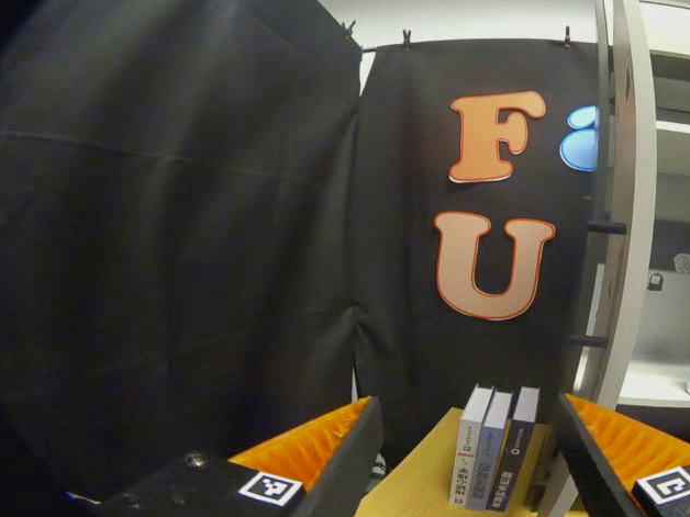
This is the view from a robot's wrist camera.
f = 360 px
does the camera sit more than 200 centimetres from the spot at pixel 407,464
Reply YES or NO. NO
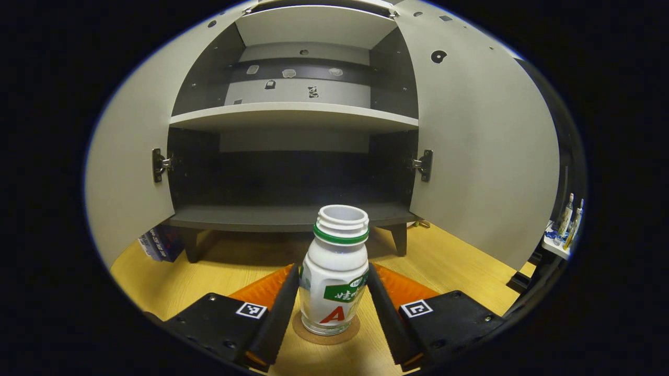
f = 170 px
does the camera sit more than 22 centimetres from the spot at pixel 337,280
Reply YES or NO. NO
